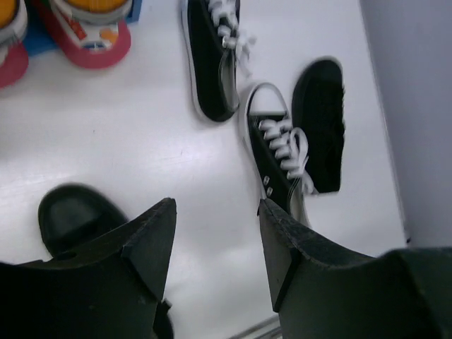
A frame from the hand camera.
1. Which border of the frame, left or right, lies nearest the all-black shoe at column 318, row 100?
right
2. Which way should the camera turn, left or right, for the all-black shoe at column 318, row 100 to still be visible after whatever is at the centre of the current view has left the frame?
right
3. With scissors working down from the picture's top, which of the all-black shoe at column 318, row 100 or the black canvas sneaker at column 217, row 44 do they reach first?
the black canvas sneaker
